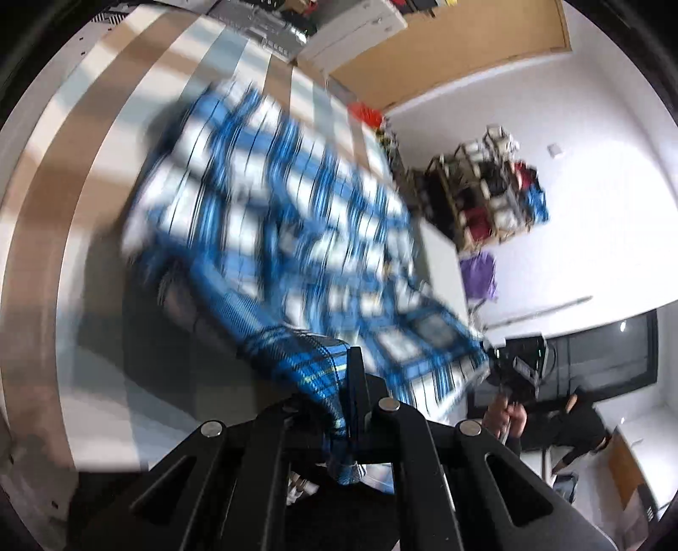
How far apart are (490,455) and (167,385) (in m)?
0.188

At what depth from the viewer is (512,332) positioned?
4.671 ft

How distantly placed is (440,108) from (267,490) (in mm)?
2171

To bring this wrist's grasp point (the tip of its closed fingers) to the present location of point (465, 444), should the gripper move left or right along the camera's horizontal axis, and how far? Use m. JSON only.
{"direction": "right", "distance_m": 0.035}

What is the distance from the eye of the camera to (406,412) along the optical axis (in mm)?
73

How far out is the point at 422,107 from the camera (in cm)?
159.3

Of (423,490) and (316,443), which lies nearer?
(423,490)

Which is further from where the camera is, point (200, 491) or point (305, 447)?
point (305, 447)

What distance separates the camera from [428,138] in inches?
62.75

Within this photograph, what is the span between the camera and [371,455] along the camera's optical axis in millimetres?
64

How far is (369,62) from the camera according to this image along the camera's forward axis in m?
1.348

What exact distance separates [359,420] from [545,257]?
175.7cm

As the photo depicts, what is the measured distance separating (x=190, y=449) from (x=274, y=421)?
1.08 inches

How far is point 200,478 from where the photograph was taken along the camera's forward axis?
1.70 inches

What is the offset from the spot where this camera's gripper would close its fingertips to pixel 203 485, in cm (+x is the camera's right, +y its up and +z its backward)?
(-3.1, -1.1, 8.9)

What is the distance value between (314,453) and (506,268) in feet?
5.697

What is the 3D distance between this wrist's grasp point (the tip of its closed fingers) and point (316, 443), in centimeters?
6.5

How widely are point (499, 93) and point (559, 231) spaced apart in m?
1.095

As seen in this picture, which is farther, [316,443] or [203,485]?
[316,443]

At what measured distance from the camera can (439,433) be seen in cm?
6.7

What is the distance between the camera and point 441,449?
0.062m

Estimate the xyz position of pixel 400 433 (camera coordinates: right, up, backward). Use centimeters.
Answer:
(1.7, -4.0, -6.3)

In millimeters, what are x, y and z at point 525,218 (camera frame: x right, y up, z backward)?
(1011, 372, -1120)

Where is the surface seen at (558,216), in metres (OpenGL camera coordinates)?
(1.383, 0.444, -1.165)
